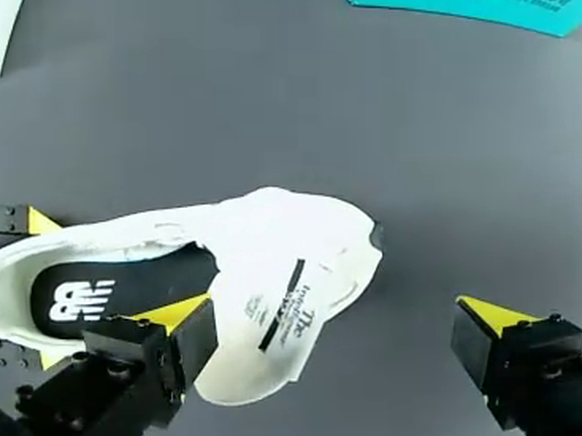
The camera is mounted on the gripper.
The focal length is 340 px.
From the camera's point of view, which is nearer: the surface at (x=333, y=414) or the surface at (x=574, y=198)?
A. the surface at (x=333, y=414) B. the surface at (x=574, y=198)
A

How much distance separates the camera from the surface at (x=286, y=414)?
A. 0.43 meters B. 0.25 meters C. 0.14 meters
B

Checking: how far is the surface at (x=444, y=43) from my camera right now?
A. 0.31 meters B. 0.67 meters
A

does the surface at (x=432, y=330) exceed 0.1 meters in distance from the camera
A. Yes B. No
A

Give me the depth of the surface at (x=375, y=19).
A. 0.30 meters B. 0.20 meters
A

How far into the scene is the surface at (x=178, y=8), counting from the camera?
A. 0.13 meters B. 1.15 meters C. 0.27 meters D. 0.56 meters
C

